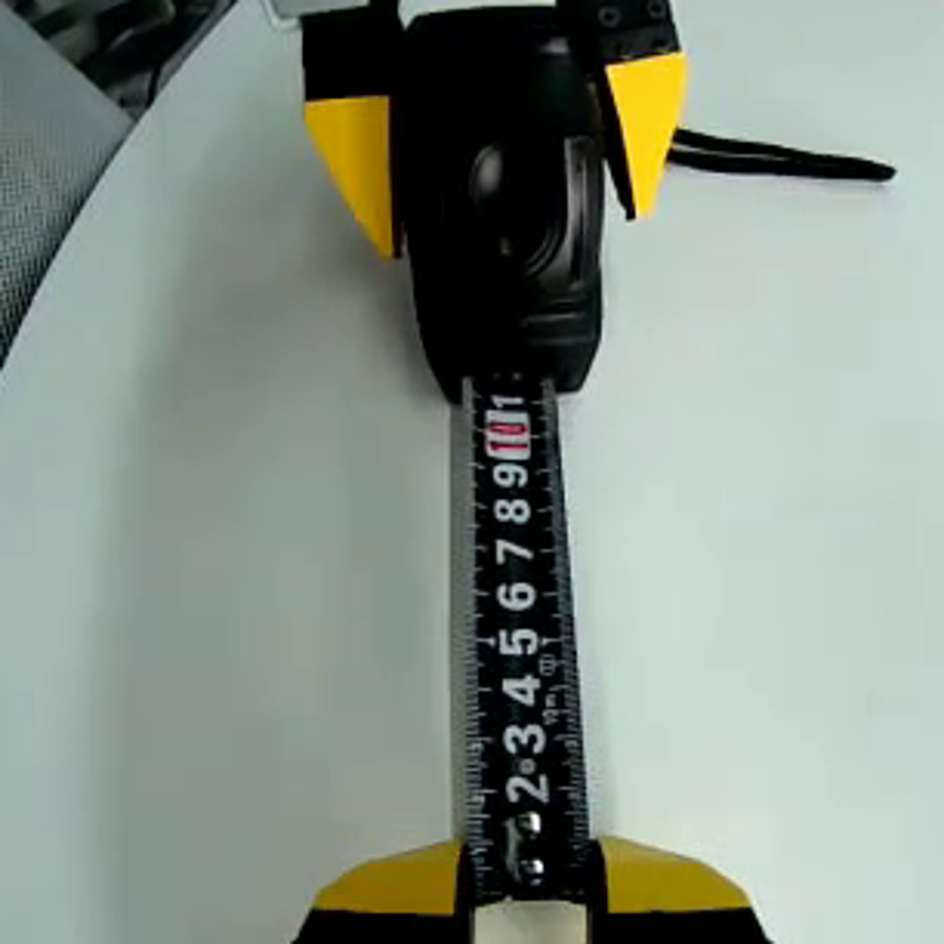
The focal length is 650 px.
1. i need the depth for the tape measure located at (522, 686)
Approximately 12.6cm.
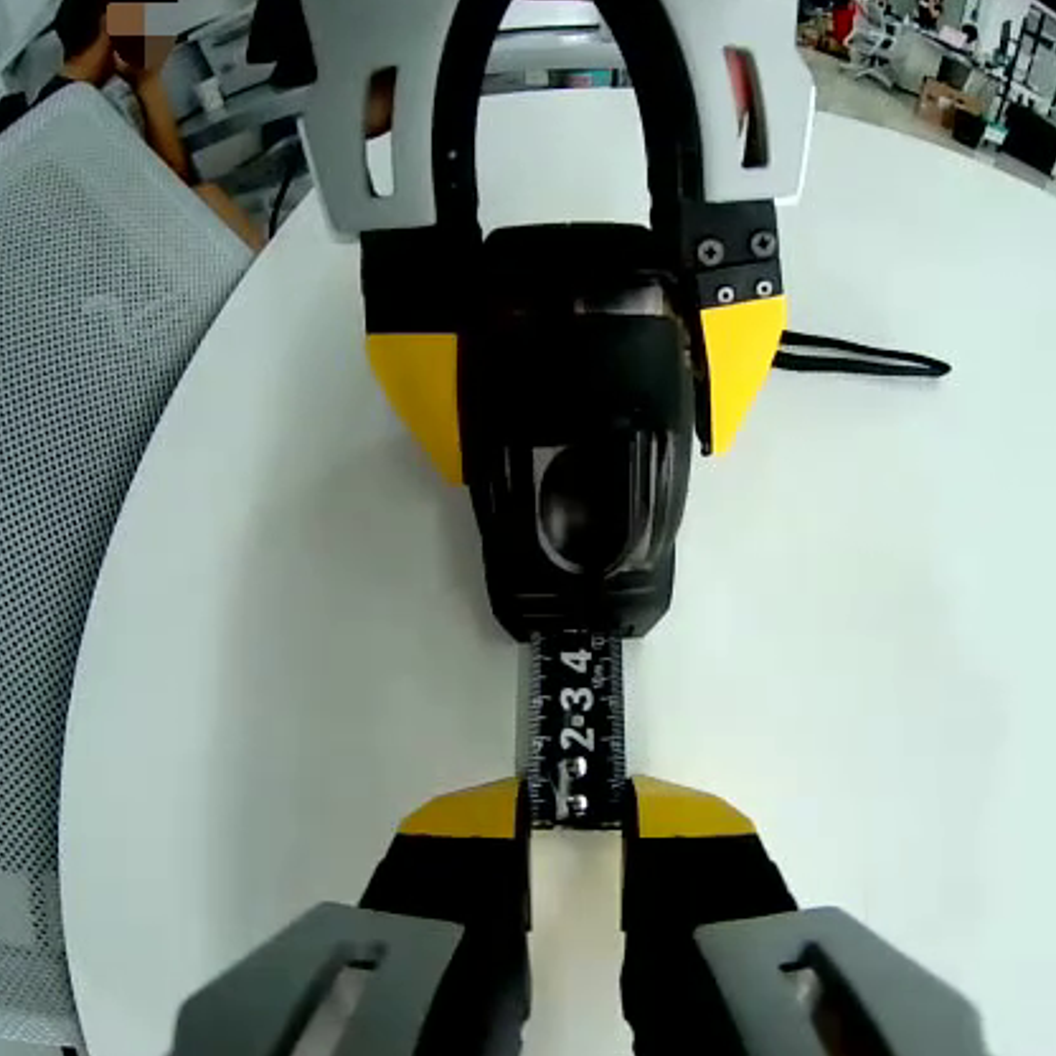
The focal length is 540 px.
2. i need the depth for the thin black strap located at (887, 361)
Approximately 18.8cm.
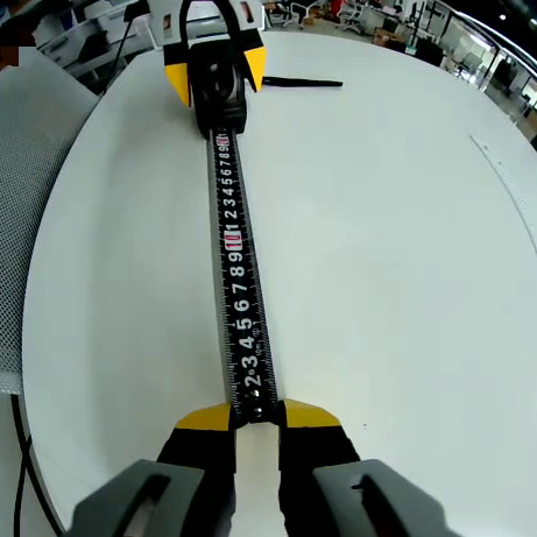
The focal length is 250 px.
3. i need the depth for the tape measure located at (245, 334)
Approximately 12.7cm.
